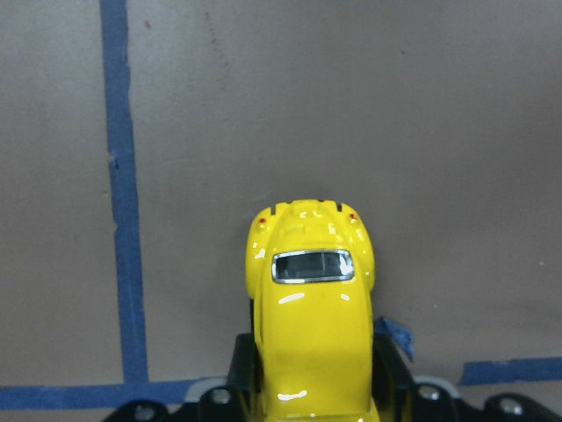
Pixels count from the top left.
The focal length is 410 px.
Which sits in front relative to the camera, the point at x=316, y=355 or the point at x=126, y=213?
A) the point at x=316, y=355
B) the point at x=126, y=213
Answer: A
What's the distance between the point at x=316, y=355 and the point at x=145, y=365?
A) 2.3 cm
B) 4.3 cm
C) 7.9 cm
D) 14.6 cm
Answer: C
distance the point at x=418, y=136 and the point at x=126, y=213
A) 8.4 cm
B) 12.2 cm
Answer: B
Looking at this photo, what's the depth of the point at x=418, y=136?
A) 49.2 cm
B) 16.5 cm
C) 28.5 cm
D) 84.9 cm
Answer: B
Find the depth of the point at x=50, y=395.
A) 71.6 cm
B) 16.7 cm
C) 148.0 cm
D) 34.6 cm
Answer: B
What's the depth to the point at x=145, y=365?
A) 16.8 cm
B) 34.3 cm
Answer: A
Where along the depth axis is the point at x=176, y=213, counting from the camera?
A) 75.6 cm
B) 16.4 cm
C) 35.3 cm
D) 7.7 cm
Answer: B
